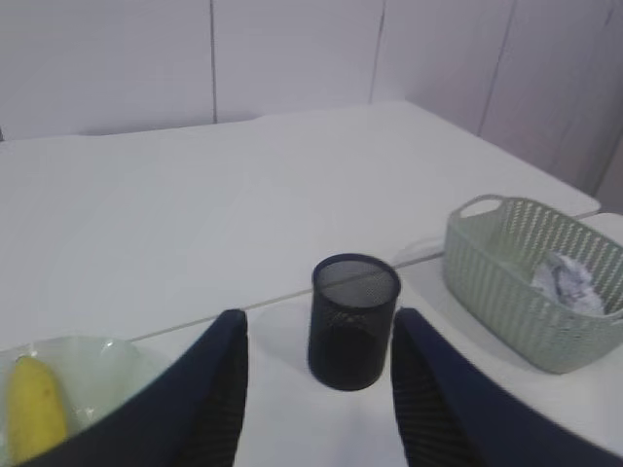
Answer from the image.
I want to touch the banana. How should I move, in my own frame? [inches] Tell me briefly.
Approximately 8 inches left, 8 inches down and 7 inches forward.

